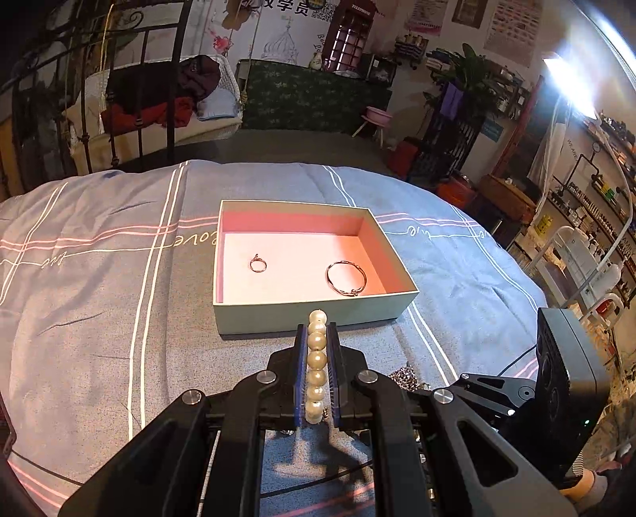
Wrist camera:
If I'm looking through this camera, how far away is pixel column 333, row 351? 0.095 m.
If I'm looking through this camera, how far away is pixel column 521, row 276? 0.408 m.
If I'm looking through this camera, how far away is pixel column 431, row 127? 1.519 m.
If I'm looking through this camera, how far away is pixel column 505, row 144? 1.723 m.
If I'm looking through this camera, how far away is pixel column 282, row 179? 0.438 m.
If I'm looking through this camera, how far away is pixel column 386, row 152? 2.521 m.
